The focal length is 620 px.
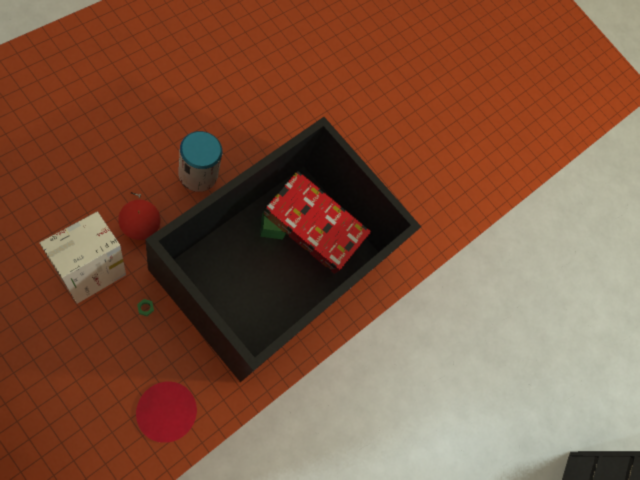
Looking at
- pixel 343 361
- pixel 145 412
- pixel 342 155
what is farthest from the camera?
pixel 343 361

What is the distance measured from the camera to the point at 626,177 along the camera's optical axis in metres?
2.407

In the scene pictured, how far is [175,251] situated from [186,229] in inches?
3.27

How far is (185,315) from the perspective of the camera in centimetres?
109.3

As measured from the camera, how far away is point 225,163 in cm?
120.5

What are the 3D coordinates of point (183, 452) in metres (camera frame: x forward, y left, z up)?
(1.022, 0.226, -0.351)

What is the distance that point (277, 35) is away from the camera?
1.329 metres

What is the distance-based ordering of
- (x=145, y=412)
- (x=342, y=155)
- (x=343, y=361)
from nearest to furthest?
(x=145, y=412) < (x=342, y=155) < (x=343, y=361)

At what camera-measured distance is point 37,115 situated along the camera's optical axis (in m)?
1.147

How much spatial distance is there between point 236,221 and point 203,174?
0.389ft

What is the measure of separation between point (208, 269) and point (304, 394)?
33.22 inches

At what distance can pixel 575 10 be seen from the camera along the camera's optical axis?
156.6cm

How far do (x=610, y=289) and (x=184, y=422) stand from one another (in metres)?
1.747

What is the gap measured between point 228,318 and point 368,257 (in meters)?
0.298

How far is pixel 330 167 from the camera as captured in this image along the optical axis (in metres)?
1.159

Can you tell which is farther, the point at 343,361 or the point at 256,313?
the point at 343,361

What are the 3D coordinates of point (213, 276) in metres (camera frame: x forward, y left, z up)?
(1.125, 0.194, -0.066)

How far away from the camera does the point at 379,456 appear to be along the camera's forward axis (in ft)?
6.043

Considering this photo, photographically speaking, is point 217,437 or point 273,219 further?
point 273,219

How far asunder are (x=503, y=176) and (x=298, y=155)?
0.490 m

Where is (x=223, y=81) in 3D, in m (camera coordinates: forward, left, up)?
(1.262, 0.197, 0.324)

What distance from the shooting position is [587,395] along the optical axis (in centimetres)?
206.8
